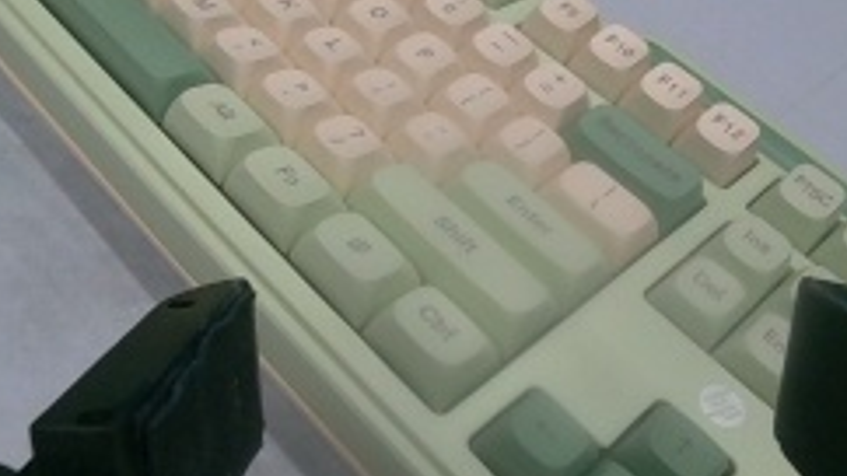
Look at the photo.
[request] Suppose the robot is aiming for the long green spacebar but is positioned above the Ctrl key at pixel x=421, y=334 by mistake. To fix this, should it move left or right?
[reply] left
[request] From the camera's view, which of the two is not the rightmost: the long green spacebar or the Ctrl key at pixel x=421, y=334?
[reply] the long green spacebar
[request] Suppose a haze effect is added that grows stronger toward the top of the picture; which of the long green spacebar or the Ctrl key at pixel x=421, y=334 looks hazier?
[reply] the long green spacebar
